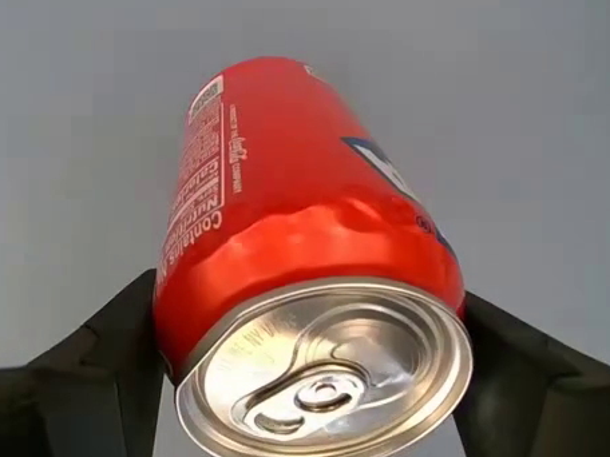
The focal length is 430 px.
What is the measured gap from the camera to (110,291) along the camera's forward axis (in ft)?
0.735

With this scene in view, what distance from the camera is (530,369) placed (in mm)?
70

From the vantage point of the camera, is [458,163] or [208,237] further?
[458,163]

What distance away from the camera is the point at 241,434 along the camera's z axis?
0.083m

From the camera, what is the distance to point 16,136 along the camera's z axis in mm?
201

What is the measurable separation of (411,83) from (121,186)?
14.7cm

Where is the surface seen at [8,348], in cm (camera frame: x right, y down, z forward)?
(-17.0, 6.9, 23.2)

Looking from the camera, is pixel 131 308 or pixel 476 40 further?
pixel 476 40

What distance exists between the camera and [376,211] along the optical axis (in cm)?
7.4

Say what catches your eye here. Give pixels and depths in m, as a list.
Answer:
- red aluminium beverage can [297, 254]: 0.069 m

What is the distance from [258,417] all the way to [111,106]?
0.565 feet

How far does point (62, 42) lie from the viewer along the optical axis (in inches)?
7.49

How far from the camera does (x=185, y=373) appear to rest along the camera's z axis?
7.2cm

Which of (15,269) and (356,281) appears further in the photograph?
(15,269)

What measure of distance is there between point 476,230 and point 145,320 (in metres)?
0.181

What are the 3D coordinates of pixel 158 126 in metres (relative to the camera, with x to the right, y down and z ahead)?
(-0.071, -0.049, 0.202)

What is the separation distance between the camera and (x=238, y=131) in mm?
100

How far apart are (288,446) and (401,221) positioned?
0.170 feet
